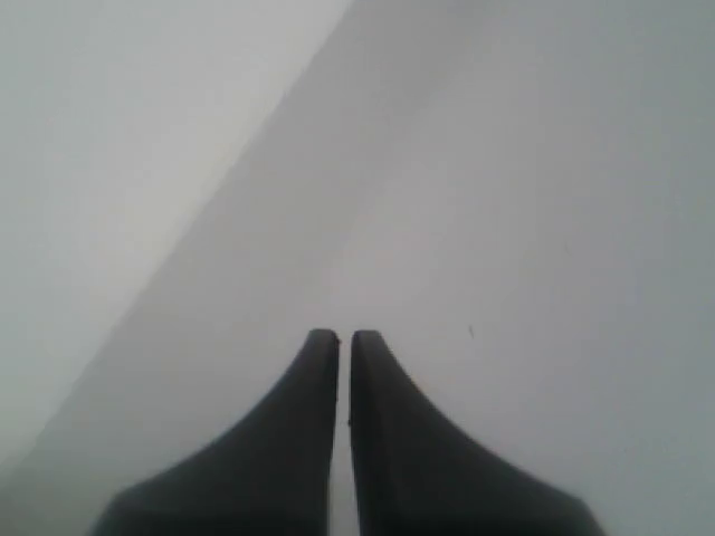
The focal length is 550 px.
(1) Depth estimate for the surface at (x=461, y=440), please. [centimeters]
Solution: Around 7.0 centimeters
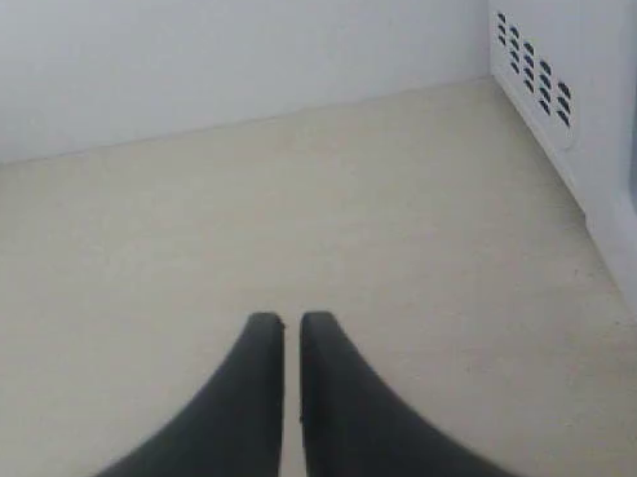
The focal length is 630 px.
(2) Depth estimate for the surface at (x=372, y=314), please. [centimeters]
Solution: Around 40.3 centimeters
